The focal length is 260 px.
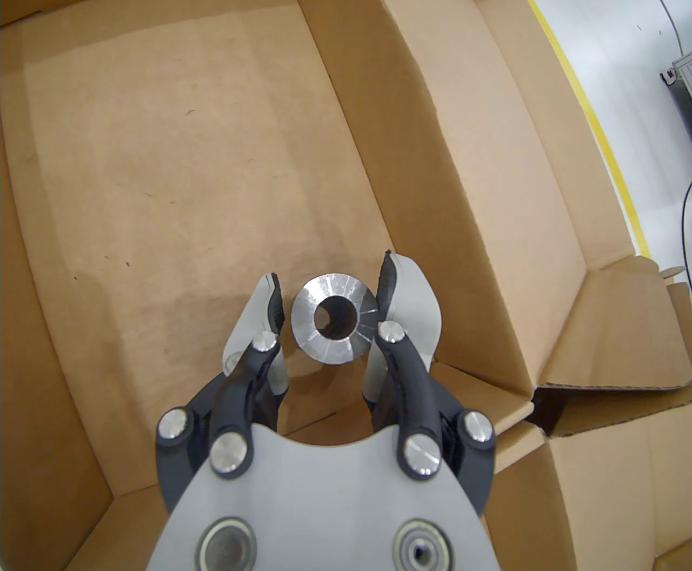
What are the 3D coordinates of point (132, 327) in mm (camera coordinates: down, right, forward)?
(29, -112, 137)

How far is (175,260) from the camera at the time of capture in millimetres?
144

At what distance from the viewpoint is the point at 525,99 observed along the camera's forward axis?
0.23 metres

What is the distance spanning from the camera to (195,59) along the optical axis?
0.15 m

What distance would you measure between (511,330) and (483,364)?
0.03m

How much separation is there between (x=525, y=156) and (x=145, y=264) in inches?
10.00

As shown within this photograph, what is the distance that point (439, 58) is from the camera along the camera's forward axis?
4.79 inches

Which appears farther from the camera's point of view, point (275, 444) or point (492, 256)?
point (492, 256)

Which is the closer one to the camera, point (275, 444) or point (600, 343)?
point (275, 444)

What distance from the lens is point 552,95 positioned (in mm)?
236

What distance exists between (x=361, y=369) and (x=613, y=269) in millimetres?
254

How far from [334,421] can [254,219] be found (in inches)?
5.01

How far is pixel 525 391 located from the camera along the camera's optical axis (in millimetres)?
110

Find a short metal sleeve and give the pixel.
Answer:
(330, 325)

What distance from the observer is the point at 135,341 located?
13.7cm

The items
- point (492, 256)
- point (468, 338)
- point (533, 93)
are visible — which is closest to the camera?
point (492, 256)

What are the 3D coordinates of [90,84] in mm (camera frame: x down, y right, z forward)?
(-115, -149, 142)

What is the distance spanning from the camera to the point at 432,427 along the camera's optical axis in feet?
0.20
